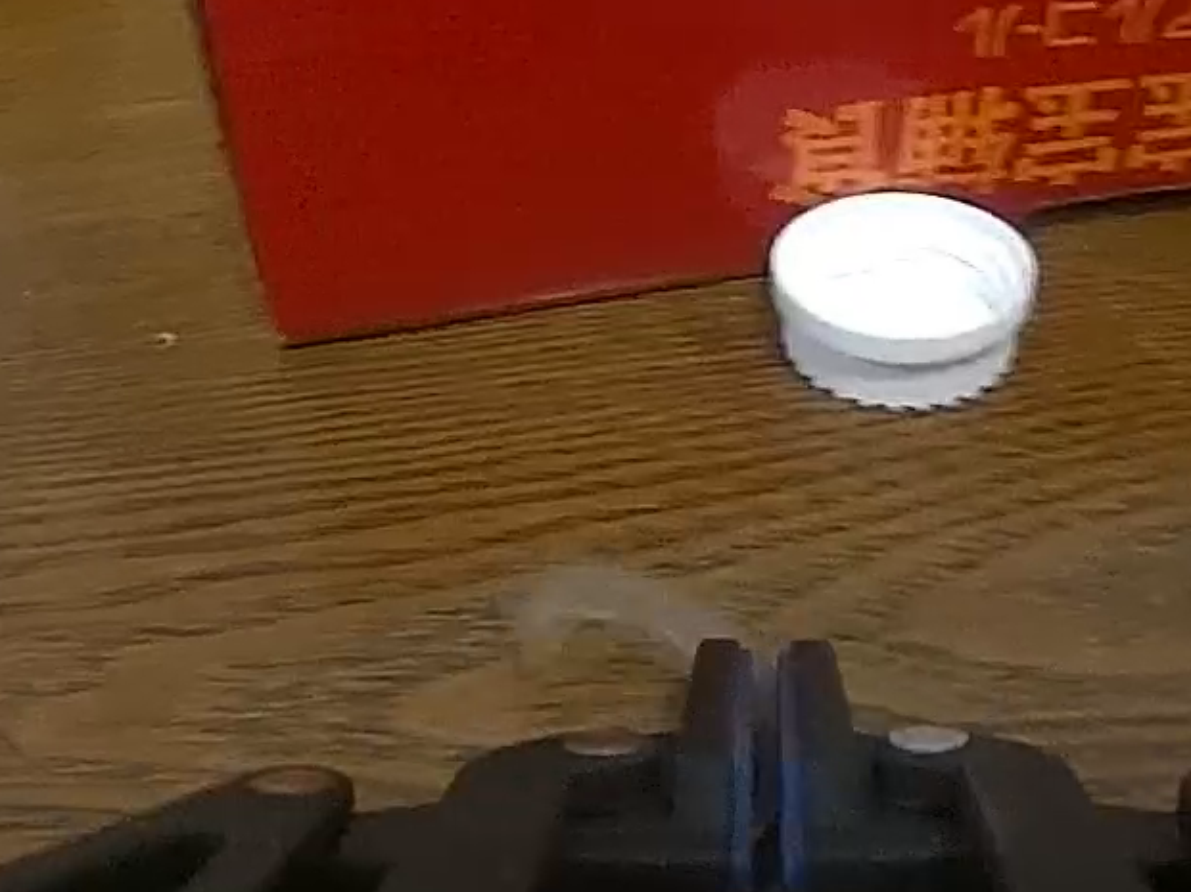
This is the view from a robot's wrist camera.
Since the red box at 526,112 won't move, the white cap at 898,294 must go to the left in the image to meet it.
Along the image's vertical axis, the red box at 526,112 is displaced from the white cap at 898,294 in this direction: up.
